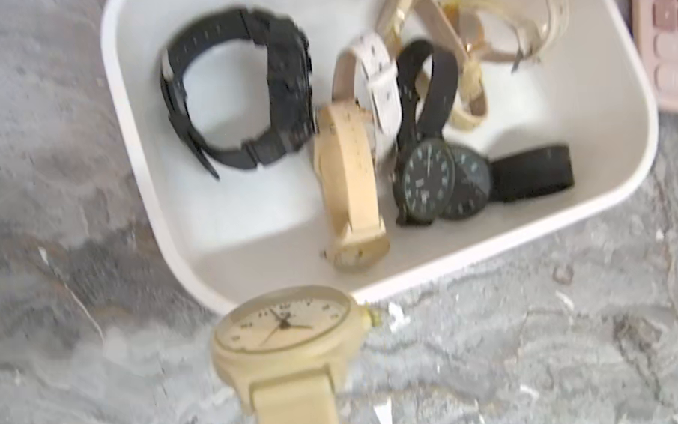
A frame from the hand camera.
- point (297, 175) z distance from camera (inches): 10.4
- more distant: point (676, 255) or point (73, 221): point (676, 255)
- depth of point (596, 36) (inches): 10.3
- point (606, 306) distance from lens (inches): 11.5
